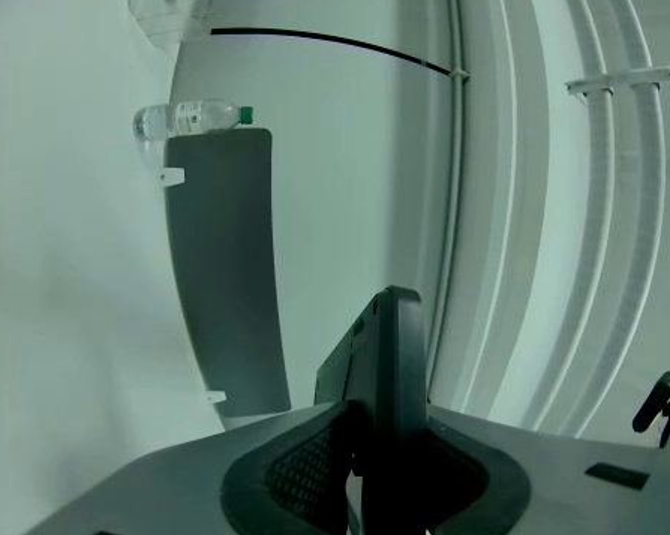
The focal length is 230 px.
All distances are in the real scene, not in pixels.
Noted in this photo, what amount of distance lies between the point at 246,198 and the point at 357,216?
0.387 m

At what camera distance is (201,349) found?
603 millimetres

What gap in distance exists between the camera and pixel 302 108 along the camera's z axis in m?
0.675

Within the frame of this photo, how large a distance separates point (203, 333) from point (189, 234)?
0.274 meters

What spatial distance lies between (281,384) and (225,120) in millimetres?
761

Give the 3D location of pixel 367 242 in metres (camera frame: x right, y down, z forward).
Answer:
(0.119, -0.095, 0.821)

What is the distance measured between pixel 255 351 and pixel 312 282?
1.002 ft

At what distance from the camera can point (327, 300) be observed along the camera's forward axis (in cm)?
84.1

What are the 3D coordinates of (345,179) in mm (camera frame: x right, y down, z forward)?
(31, -302, 755)

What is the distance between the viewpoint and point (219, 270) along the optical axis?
567 millimetres

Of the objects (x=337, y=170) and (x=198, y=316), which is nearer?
(x=198, y=316)

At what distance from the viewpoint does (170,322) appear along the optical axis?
1.608ft

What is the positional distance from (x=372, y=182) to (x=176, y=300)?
70.4cm

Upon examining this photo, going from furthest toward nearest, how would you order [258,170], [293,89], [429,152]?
[429,152], [293,89], [258,170]

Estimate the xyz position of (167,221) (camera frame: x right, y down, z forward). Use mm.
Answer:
(-417, -122, 509)

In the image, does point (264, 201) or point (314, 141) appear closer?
point (264, 201)

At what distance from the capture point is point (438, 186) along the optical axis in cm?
82.6

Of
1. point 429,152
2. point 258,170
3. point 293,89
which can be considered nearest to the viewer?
point 258,170

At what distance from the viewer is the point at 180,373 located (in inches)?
19.42

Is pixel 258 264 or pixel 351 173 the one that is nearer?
pixel 258 264

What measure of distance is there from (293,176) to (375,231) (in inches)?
13.46

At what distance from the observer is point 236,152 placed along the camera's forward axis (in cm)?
50.9

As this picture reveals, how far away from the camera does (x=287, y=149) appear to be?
2.286 feet
